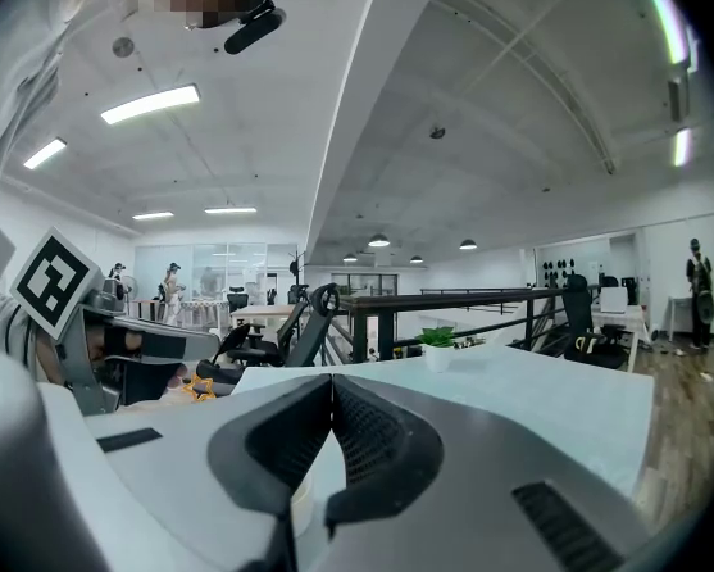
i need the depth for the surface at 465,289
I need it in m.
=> About 5.27 m
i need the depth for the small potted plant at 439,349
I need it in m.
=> About 0.64 m
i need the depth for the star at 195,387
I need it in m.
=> About 0.55 m
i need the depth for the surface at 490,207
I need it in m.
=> About 4.61 m
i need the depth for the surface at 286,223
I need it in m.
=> About 4.71 m
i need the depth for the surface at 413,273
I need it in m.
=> About 6.13 m
